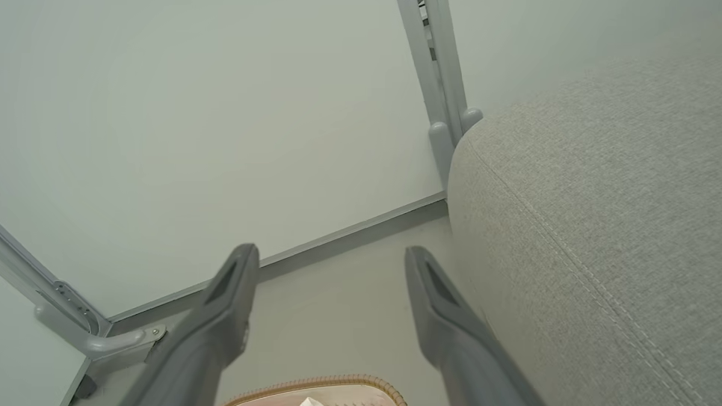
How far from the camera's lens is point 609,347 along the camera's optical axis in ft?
0.76

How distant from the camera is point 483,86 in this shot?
730mm

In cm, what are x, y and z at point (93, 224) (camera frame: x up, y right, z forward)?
(-4.7, -59.6, 75.0)

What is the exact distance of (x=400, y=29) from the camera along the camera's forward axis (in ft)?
2.17

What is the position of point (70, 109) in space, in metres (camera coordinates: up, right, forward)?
(0.178, -0.543, 0.631)

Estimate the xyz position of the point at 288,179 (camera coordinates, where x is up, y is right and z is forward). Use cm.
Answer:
(4.8, -15.2, 76.8)

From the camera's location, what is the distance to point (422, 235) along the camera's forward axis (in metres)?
0.85

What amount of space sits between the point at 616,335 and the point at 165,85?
71.9 centimetres

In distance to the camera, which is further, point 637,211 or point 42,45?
point 42,45

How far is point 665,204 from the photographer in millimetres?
257

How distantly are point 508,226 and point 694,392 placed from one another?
0.18m

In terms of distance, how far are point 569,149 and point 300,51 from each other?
477 millimetres

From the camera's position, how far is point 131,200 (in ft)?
2.42

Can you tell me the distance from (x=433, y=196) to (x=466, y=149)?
1.215 ft

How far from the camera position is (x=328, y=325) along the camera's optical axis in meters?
0.73

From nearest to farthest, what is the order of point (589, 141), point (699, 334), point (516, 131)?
point (699, 334) → point (589, 141) → point (516, 131)

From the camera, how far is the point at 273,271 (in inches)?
37.23

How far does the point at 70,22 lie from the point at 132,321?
2.408ft

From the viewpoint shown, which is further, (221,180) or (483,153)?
(221,180)

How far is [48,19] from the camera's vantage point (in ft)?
1.84

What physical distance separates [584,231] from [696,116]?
0.427 ft

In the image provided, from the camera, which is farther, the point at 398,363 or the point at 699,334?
the point at 398,363

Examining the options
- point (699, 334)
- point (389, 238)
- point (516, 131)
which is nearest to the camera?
point (699, 334)
